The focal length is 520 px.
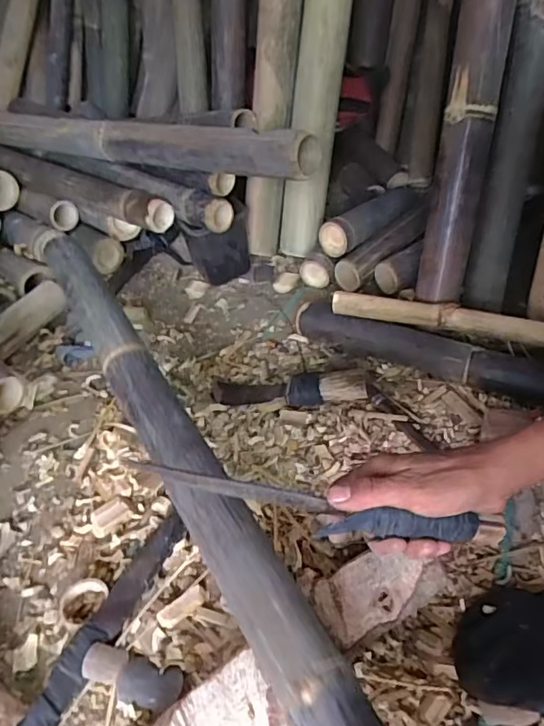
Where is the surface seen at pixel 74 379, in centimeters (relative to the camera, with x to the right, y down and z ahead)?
(-31.6, 2.9, 85.0)

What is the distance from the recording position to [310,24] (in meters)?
0.845

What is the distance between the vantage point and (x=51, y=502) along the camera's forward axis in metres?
0.683

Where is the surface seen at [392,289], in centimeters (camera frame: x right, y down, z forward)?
(20.2, -12.2, 87.2)

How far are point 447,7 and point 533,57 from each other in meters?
0.539

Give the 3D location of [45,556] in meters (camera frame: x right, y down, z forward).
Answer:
(-0.270, 0.232, 0.625)

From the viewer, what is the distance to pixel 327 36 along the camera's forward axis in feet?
2.889

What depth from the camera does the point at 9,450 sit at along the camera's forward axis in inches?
29.66

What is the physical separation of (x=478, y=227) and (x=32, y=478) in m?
0.705

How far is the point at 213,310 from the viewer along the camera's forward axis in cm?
92.3

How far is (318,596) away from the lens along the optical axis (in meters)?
0.495

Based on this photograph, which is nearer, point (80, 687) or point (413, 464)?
point (413, 464)

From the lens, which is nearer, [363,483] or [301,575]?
[363,483]

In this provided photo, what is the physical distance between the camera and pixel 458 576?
1.769 feet

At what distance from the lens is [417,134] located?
1.124 metres

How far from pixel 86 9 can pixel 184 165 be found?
1055 millimetres

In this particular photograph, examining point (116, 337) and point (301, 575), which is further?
point (116, 337)

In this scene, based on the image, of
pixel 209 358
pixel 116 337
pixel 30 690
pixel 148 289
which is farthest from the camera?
pixel 148 289

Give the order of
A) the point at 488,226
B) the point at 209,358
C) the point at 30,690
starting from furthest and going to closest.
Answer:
the point at 209,358 → the point at 488,226 → the point at 30,690

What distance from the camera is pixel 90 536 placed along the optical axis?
63.6 cm

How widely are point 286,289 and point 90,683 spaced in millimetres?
652

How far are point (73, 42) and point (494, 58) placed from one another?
138.1 cm

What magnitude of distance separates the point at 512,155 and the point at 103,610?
75.5 cm
